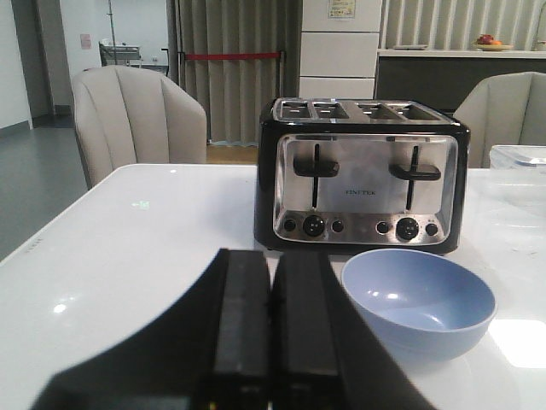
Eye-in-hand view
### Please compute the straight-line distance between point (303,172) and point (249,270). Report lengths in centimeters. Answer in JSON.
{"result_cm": 39.4}

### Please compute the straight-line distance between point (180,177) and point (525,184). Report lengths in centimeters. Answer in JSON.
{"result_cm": 64.2}

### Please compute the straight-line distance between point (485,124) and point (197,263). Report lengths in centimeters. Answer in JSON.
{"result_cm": 151.1}

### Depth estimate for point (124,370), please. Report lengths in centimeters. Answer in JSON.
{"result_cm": 6.4}

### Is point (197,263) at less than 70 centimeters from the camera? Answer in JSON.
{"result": true}

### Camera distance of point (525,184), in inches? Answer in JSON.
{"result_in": 28.7}

